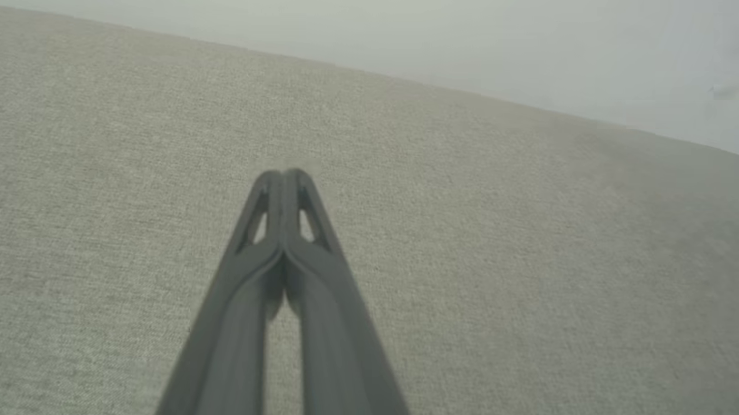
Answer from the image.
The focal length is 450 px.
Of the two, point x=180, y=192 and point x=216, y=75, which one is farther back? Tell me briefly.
point x=216, y=75
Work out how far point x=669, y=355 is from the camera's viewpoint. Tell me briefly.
Depth: 28.3 cm.
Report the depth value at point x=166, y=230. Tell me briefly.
22.9 cm from the camera.
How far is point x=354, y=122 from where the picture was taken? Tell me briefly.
Somewhere near 36.7 cm.
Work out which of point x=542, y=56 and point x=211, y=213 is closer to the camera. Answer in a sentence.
That would be point x=211, y=213.
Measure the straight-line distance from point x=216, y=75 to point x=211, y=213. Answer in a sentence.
It comes to 17.6 cm.
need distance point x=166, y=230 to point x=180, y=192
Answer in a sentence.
It's about 2.9 cm.
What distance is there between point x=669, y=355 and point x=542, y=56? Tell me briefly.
roughly 52.2 cm
